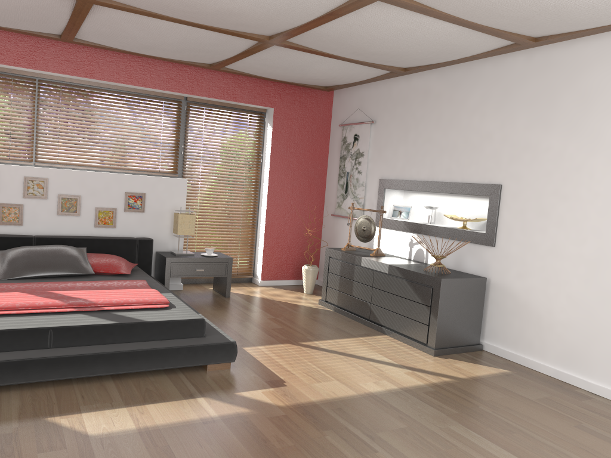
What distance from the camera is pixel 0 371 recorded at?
2.78 m

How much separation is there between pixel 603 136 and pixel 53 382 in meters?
3.80

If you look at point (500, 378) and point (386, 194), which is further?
point (386, 194)

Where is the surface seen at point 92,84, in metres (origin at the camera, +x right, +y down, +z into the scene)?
(-2.15, -1.45, 5.33)

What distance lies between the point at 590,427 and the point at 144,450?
7.95 ft

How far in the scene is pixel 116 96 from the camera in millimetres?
5456

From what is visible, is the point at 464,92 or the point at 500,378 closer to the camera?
the point at 500,378

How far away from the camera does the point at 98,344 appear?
3.16 m

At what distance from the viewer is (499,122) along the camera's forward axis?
14.2ft

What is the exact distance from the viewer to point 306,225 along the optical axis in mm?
6555

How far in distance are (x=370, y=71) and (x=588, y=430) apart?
11.5 ft

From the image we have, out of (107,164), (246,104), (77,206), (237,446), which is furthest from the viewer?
(246,104)

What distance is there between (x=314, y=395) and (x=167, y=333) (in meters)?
1.01

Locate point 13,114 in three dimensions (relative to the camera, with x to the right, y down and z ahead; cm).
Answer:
(-278, -109, 504)

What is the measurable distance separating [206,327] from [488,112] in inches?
113

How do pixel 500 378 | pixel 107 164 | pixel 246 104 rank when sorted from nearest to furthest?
pixel 500 378 → pixel 107 164 → pixel 246 104

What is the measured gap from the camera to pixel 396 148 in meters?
5.46

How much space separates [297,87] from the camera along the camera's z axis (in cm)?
628

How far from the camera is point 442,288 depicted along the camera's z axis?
13.4 feet

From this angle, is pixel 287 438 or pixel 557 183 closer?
pixel 287 438

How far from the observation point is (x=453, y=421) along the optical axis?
115 inches

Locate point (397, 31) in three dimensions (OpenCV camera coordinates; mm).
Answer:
(632, -1361, 3651)

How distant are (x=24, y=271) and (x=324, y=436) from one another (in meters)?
2.90
